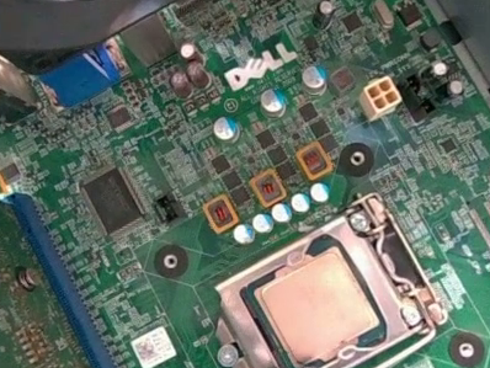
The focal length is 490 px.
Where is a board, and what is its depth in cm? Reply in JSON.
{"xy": [463, 198], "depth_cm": 17.0}
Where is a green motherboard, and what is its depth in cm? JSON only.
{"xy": [129, 174], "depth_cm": 17.6}
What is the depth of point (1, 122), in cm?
17.9
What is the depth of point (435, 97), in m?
0.164
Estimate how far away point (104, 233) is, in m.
0.174
